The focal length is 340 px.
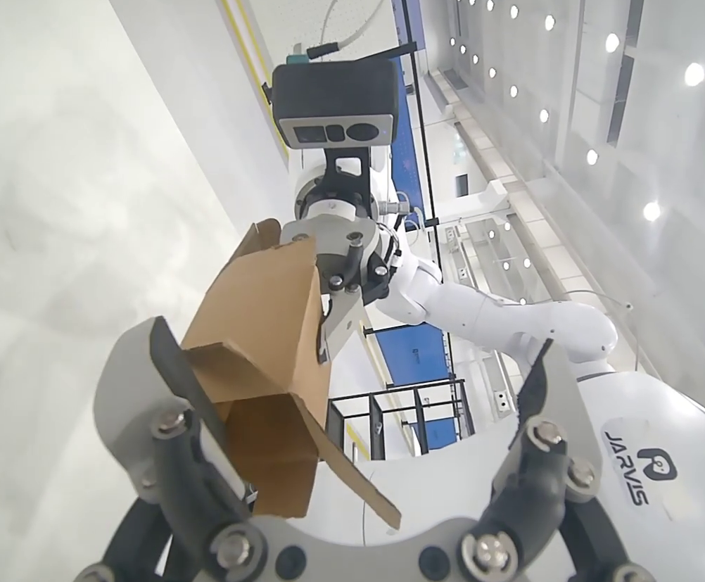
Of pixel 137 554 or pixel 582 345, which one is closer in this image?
pixel 137 554

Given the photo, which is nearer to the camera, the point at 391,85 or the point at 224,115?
the point at 391,85

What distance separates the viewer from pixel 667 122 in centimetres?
333.0

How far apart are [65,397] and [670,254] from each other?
513.3 centimetres

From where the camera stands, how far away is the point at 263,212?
2351 millimetres

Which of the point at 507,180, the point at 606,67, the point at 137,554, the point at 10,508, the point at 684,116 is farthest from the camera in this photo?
the point at 507,180

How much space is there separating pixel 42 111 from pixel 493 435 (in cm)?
61.1

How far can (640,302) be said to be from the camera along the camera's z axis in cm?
403.3

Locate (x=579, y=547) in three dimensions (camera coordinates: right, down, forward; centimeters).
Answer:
(4.6, 5.2, 5.9)

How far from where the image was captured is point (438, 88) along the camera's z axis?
6.658 m

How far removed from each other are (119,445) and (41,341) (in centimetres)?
30.6

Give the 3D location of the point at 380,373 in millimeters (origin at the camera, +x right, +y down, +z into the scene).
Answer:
(387, 1147, 4616)

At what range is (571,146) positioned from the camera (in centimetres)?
477.8

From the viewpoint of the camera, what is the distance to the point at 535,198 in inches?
222.34

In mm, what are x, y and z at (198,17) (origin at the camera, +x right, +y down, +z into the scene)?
(-889, -1576, 2027)

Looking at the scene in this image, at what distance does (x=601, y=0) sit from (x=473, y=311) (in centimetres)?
528.9

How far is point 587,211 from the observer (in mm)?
4631

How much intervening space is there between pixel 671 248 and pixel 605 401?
467.5cm

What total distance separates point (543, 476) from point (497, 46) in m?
7.325

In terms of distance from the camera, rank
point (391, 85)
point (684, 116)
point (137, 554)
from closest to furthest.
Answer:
point (137, 554) → point (391, 85) → point (684, 116)

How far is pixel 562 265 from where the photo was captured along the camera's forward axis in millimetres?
5135

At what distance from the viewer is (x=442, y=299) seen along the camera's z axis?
1.820 ft

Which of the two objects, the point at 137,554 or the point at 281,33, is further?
the point at 281,33
